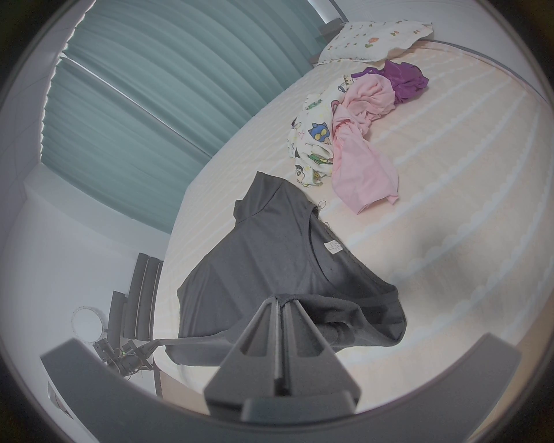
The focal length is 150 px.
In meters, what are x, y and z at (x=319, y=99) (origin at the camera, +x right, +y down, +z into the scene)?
(0.100, -0.281, 0.279)

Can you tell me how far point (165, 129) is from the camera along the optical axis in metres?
1.112

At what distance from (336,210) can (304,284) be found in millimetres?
136

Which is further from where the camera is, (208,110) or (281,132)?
(208,110)

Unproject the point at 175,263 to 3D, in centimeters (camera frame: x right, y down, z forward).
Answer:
(-51.1, 21.2, 65.0)

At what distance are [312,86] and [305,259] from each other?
32.18 inches

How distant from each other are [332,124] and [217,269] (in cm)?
43.5

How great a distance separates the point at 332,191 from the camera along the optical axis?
0.273m

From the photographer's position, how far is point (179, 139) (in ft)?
4.035

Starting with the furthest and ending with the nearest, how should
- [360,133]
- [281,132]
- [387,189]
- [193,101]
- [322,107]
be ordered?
[193,101] > [281,132] > [322,107] > [360,133] > [387,189]

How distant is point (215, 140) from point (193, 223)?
106.5 centimetres

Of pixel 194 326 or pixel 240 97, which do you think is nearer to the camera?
pixel 194 326

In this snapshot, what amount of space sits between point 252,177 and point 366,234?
404mm

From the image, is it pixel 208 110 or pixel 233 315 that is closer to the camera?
pixel 233 315

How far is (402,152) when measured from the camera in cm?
20.4

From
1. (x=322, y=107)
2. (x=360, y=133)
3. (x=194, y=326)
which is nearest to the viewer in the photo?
(x=360, y=133)

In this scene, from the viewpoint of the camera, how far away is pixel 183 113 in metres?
1.057

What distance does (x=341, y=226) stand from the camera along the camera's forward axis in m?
0.233

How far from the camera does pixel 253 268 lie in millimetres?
303

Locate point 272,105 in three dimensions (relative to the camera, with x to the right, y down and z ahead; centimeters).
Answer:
(-2.7, -74.6, 81.6)

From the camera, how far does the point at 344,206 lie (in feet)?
0.801

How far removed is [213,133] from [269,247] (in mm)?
1468

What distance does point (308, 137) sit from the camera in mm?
254
